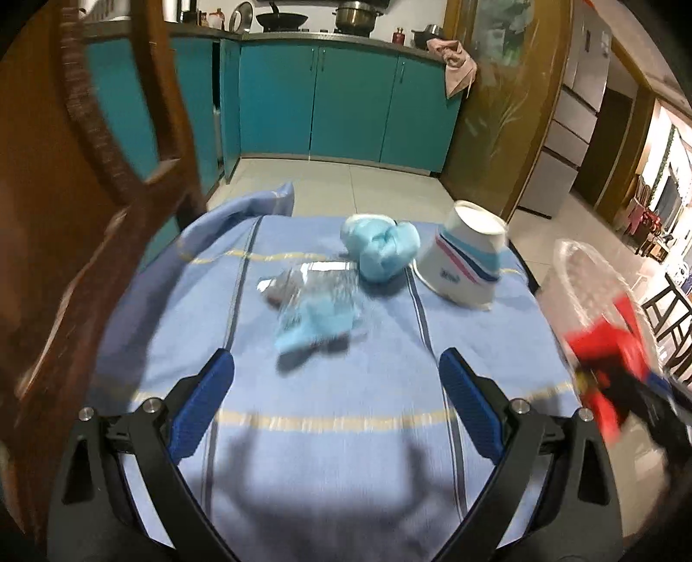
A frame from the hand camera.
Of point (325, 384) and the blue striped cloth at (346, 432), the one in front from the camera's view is the blue striped cloth at (346, 432).
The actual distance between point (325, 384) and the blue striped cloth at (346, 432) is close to 0.039 m.
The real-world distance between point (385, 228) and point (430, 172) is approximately 1.605 m.
